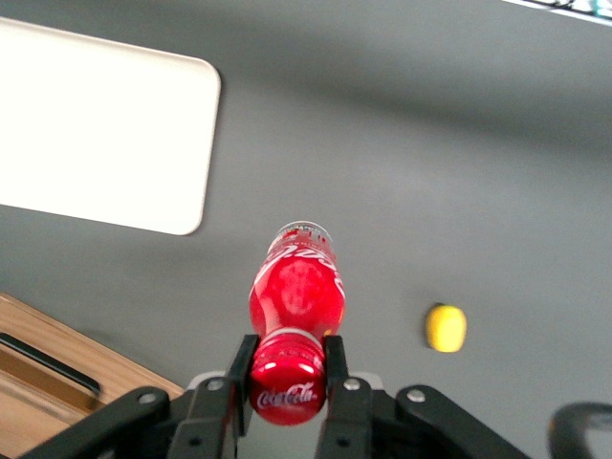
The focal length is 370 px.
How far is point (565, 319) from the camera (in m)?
0.638
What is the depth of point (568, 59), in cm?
57.7
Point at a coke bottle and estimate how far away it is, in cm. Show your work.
Pixel: (296, 301)
Opposite edges: (252, 323), (339, 323)
Apparent span = 339 - 252 = 87 px
True span: about 4.0 cm
Distance from the camera = focal length * true span / apparent span = 370 * 4.0 / 87 = 17.0 cm
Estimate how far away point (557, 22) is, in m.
0.568
